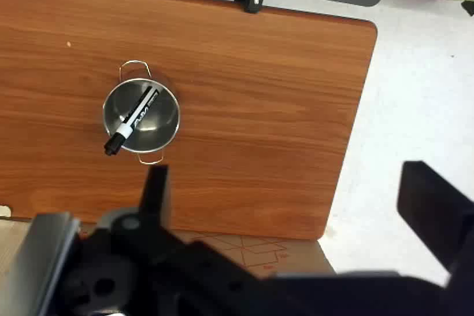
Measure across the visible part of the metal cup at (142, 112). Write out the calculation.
Real size ≈ 9.8 cm
Edge pixels: (108, 94), (177, 130)
Size in pixels = sqrt((177 - 108)^2 + (130 - 94)^2) = 78 px
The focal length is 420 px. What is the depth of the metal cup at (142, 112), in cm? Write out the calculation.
Depth = focal length * real size / size in pixels = 420 * 9.8 / 78 = 52.8 cm
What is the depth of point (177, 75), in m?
0.57
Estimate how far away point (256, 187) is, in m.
0.63
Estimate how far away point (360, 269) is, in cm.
160.0
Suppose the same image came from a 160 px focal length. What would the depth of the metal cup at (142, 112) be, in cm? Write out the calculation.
Depth = focal length * real size / size in pixels = 160 * 9.8 / 78 = 20.1 cm
